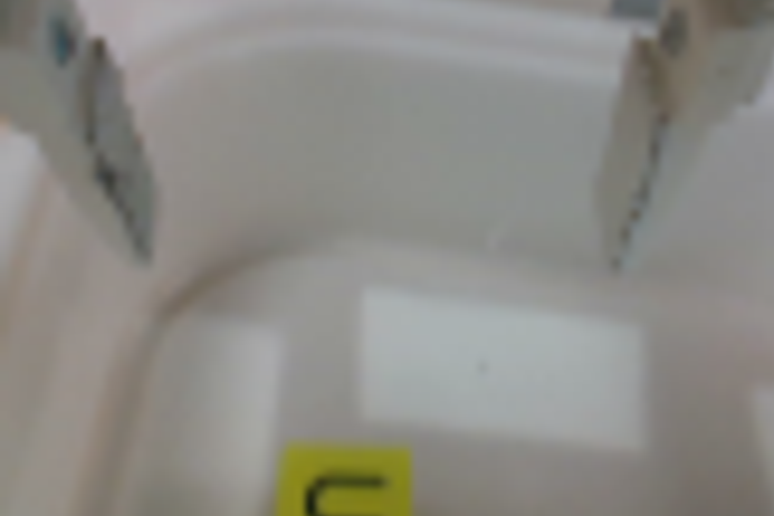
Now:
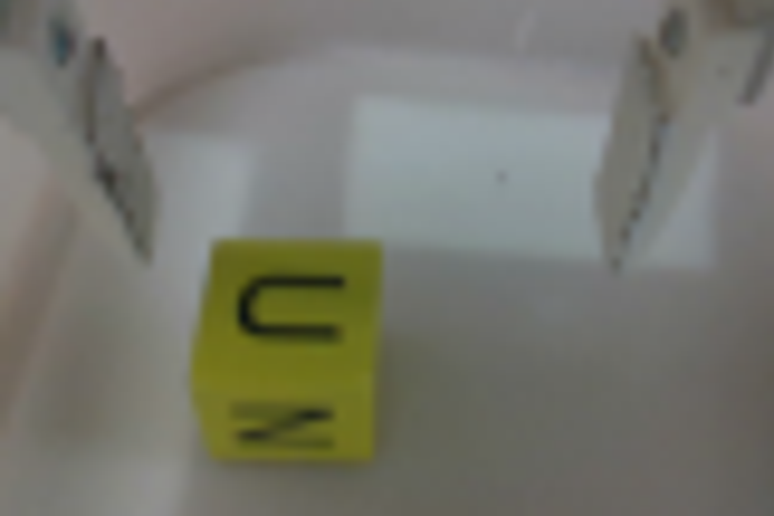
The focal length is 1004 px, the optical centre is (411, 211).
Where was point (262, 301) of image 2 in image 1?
[323, 497]
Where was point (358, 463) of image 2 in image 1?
out of view
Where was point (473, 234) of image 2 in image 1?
[458, 414]
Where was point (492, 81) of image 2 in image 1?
[466, 275]
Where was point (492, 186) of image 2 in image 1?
[470, 371]
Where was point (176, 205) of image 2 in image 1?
[219, 387]
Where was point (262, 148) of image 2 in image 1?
[285, 334]
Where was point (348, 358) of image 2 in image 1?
out of view
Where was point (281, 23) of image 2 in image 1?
[298, 224]
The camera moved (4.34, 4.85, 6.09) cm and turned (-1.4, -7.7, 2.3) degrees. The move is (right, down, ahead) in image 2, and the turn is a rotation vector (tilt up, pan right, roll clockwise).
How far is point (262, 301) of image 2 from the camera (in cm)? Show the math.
Same point in image 1: (323, 497)
Lens distortion: small
Corrected for the turn = (323, 497) rotated by (1.4, 7.7, -2.3) degrees = (469, 471)
Parallax in x = 469 - 262 = 207 px
Pixels from centre = 469 - 411 = 58 px
Depth = (focal length * move right - pixels from centre * move ahead) / parallax = (1004 * 4.34 - 58 * 6.09) / 207 = (4357.36 - 353.22) / 207 = 4004.14 / 207 = 19.3 cm
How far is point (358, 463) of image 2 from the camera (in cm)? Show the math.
Same point in image 1: out of view, so can't triangulate
Depth ~ 20.9 cm
